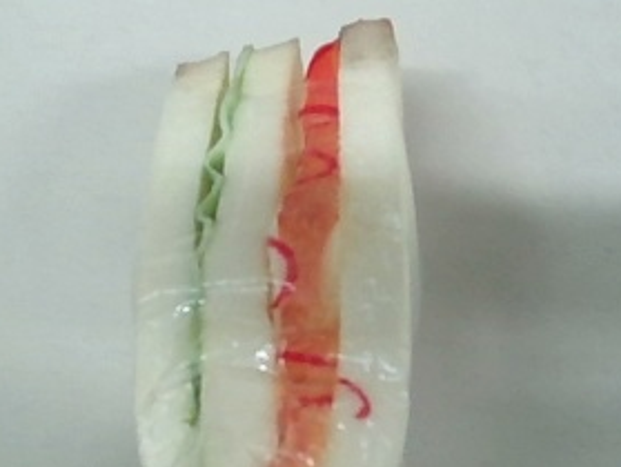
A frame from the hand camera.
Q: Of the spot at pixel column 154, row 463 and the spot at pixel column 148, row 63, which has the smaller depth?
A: The spot at pixel column 154, row 463
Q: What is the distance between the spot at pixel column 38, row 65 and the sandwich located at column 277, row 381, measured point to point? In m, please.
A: 0.149 m
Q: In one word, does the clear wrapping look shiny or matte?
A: Shiny
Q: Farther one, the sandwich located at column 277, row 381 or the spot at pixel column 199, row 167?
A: The spot at pixel column 199, row 167
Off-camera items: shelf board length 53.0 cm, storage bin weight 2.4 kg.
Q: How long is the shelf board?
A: 53.0 cm
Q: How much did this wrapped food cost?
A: The photo can't tell me that
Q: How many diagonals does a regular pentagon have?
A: A regular pentagon has five diagonals.
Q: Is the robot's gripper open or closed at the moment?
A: Can't tell, no gripper is visible
